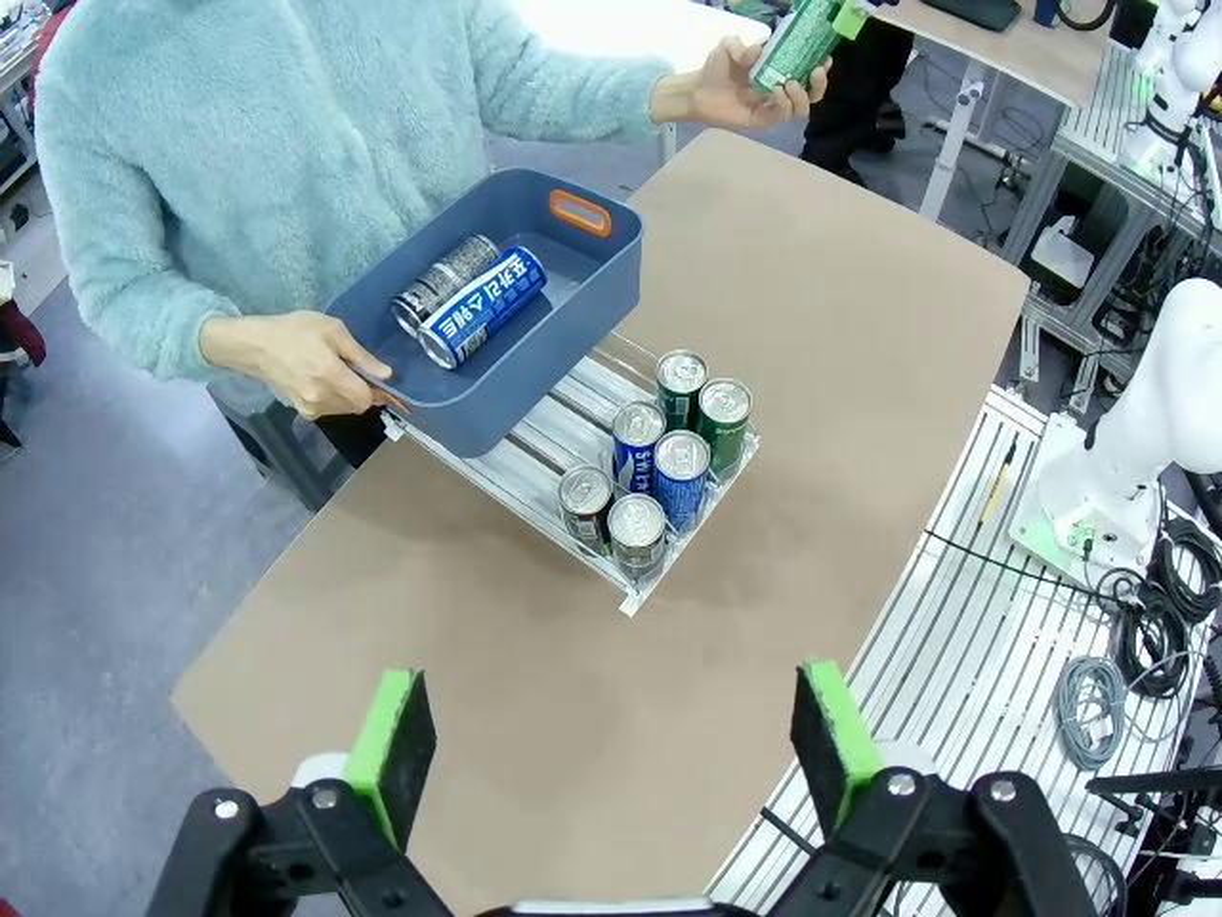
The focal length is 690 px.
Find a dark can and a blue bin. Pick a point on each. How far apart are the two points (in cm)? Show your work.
Dark can: at (587, 491), depth ≈ 63.5 cm
Blue bin: at (583, 234), depth ≈ 68.4 cm
Gap in the image plane ≈ 26.3 cm
Depth gap = 68.4 − 63.5 = 4.9 cm
Distance = √(gap in the image plane² + depth gap²) = √(26.3² + 4.9²) = 26.8 cm
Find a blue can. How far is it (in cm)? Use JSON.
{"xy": [499, 295], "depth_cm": 62.4}
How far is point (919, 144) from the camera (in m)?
2.390
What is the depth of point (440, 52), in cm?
65.0
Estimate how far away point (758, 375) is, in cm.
83.1
